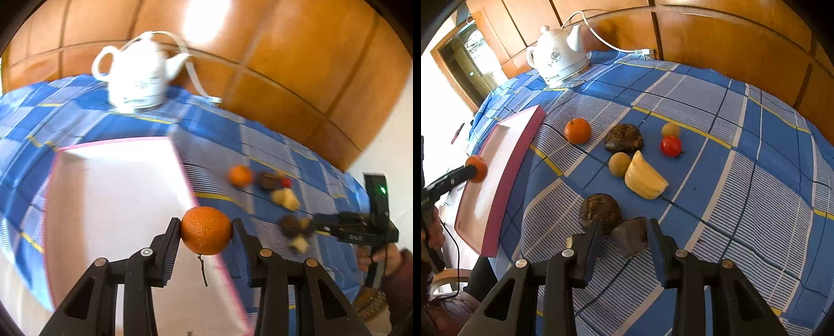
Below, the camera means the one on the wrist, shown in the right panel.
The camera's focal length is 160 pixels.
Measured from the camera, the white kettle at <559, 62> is 304 mm away.
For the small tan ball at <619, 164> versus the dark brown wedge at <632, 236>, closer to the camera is the dark brown wedge.
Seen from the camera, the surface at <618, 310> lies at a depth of 117 mm.
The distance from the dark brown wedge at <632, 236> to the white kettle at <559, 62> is 436 mm.
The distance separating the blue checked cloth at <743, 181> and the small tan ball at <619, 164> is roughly 152 mm.
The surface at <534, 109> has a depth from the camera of 275 mm.
